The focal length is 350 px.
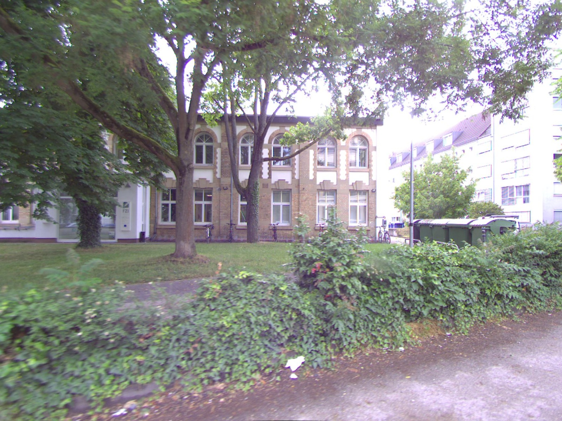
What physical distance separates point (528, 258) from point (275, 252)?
714 centimetres

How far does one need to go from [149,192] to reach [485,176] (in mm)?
43661

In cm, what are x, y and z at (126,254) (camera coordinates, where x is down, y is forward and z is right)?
(114, 950, -419)

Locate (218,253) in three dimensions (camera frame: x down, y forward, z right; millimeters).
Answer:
(1325, 11137, -1999)

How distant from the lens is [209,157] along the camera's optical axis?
26632 mm

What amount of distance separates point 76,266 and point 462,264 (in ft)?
26.3

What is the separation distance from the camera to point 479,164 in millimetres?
46846

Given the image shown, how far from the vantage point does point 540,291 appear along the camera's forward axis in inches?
227

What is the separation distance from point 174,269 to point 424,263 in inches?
206

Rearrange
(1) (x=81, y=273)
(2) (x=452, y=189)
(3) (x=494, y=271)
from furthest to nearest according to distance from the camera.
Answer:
1. (2) (x=452, y=189)
2. (1) (x=81, y=273)
3. (3) (x=494, y=271)

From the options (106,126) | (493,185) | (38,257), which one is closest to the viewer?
(106,126)

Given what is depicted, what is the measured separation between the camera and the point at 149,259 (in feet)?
28.1

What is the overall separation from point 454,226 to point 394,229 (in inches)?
912

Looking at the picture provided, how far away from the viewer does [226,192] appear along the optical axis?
71.9 feet

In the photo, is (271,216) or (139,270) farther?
(271,216)

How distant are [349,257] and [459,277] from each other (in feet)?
6.62

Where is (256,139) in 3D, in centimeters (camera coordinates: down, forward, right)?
(-318, 1625, -113)

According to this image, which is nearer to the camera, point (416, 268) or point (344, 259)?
point (344, 259)

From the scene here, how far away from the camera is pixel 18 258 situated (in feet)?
30.5

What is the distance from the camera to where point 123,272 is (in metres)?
7.13

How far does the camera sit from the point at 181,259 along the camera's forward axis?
28.6 feet

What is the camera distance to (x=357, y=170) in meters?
22.4
